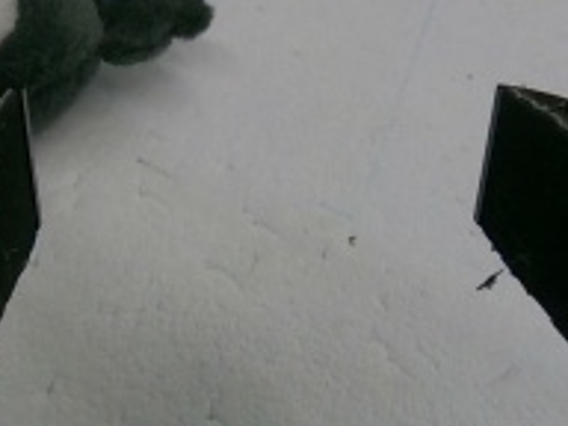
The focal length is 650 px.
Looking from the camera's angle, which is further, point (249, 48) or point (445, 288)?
point (249, 48)

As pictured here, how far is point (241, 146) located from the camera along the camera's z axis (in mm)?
196

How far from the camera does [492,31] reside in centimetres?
25.4

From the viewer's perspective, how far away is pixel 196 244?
175mm

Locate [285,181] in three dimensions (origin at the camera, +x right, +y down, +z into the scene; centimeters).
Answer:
(0.0, -0.9, 19.3)

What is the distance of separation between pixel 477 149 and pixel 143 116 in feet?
0.357

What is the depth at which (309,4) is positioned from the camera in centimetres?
24.0

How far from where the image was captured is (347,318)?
17.4 centimetres

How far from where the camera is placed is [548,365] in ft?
0.592

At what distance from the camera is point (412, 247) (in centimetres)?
19.1

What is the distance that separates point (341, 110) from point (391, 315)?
7.1 cm

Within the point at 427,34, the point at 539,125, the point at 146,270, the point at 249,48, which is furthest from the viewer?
the point at 427,34

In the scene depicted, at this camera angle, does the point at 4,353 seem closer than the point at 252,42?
Yes

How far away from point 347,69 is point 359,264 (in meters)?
0.077

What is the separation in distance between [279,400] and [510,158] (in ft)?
0.275

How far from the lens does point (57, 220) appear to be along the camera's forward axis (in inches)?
6.66

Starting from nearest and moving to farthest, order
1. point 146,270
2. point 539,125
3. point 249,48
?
point 539,125, point 146,270, point 249,48

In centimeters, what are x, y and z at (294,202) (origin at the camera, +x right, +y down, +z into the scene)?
(0.2, -0.3, 18.9)

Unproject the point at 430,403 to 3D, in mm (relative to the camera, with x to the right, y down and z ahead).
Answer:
(35, 46, 167)

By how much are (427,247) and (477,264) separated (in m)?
0.015

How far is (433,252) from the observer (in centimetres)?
19.1

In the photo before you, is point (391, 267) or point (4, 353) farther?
point (391, 267)

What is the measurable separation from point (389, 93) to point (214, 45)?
0.062 metres
